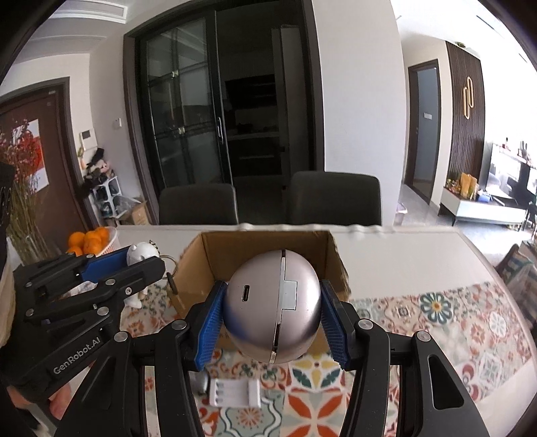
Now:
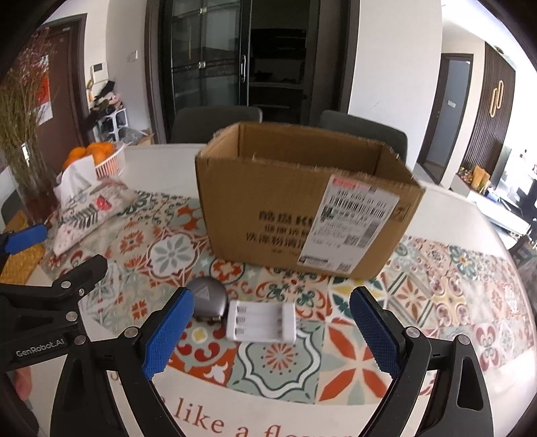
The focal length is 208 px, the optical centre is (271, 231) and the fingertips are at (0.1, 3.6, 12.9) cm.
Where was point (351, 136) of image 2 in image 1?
[300, 230]
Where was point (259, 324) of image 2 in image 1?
[233, 395]
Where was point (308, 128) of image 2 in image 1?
[263, 228]
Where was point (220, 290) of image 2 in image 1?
[204, 371]
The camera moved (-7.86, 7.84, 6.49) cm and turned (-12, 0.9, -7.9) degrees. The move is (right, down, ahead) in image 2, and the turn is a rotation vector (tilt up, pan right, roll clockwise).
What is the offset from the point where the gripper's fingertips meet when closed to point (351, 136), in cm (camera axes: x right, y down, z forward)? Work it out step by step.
Match in image 1: (300, 230)
Lens distortion: too large to triangulate
Depth: about 27.6 cm
Right of the camera: about 12.3 cm
Down from the camera: about -14.6 cm
Offset = (right, down, depth) - fingertips = (12.3, -14.6, 27.6) - (0.1, 3.6, 12.9) = (12.2, -18.2, 14.7) cm
Between the fingers? no
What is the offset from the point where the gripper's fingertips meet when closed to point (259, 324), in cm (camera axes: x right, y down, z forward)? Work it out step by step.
Match in image 1: (233, 395)
Lens distortion: too large to triangulate
Depth: about 21.8 cm
Right of the camera: about -1.4 cm
Down from the camera: about 10.5 cm
Offset = (right, down, depth) - fingertips = (-1.4, 10.5, 21.8) - (0.1, 3.6, 12.9) = (-1.5, 6.9, 8.9) cm
Between the fingers? no
